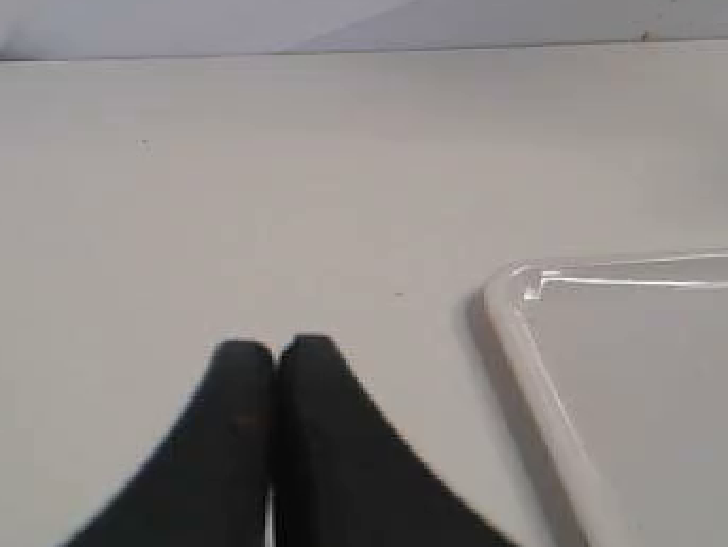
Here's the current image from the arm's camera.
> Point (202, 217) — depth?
48.9 centimetres.
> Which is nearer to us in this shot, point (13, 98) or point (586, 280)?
Point (586, 280).
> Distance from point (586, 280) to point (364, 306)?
9.6 centimetres.
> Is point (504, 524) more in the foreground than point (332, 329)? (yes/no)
Yes.
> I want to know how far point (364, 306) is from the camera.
43.5 centimetres.
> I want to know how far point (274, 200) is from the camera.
50.4 centimetres.
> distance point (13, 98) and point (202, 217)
18.1 centimetres.
